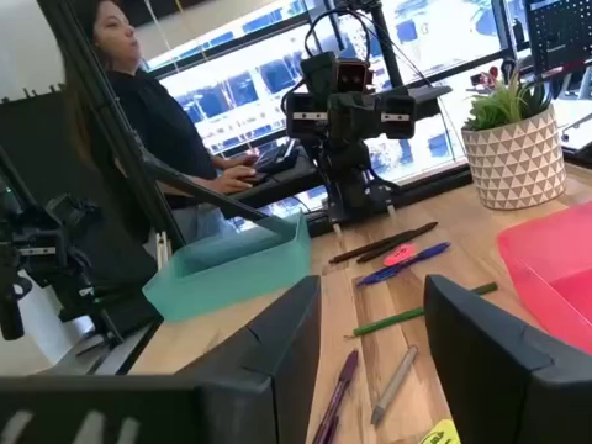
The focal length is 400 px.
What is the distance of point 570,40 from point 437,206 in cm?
209.9

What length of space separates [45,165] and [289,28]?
2020mm

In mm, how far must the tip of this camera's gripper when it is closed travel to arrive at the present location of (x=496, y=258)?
420

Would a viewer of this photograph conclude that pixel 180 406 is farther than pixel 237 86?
No

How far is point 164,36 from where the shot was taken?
11.299 feet

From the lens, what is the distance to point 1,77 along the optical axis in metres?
2.90

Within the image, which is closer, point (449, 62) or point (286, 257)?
point (286, 257)

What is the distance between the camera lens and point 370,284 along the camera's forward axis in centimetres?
52.7

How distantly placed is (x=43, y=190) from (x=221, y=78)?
1.57m

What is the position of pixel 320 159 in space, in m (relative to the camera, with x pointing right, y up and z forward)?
(0.045, 0.110, 0.714)

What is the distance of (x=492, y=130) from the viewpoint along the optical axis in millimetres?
533

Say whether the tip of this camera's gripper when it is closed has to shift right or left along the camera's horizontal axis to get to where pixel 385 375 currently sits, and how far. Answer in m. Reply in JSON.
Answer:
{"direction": "right", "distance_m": 0.059}

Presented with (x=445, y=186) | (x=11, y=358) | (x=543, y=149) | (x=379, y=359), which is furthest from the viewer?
(x=11, y=358)

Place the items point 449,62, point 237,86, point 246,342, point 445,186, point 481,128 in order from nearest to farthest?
point 246,342 → point 481,128 → point 445,186 → point 449,62 → point 237,86

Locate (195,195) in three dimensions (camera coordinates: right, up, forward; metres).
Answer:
(-0.189, 0.051, 0.794)

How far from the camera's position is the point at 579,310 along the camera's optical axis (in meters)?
0.33

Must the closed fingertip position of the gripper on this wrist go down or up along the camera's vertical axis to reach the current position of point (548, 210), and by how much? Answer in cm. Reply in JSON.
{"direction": "up", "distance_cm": 3.5}

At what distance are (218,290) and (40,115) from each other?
2.63m

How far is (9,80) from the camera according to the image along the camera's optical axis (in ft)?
9.64

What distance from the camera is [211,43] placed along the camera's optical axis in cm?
340.2

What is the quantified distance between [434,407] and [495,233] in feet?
1.00

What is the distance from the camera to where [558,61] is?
6.867 ft

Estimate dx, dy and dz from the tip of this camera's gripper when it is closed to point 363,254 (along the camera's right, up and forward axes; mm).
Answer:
(85, -33, 521)

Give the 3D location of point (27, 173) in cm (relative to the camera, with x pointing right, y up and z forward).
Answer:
(-168.6, 30.8, 271.7)

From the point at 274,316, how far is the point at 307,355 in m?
0.01

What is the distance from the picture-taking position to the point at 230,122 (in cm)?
351.7

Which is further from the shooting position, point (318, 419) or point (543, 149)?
point (543, 149)
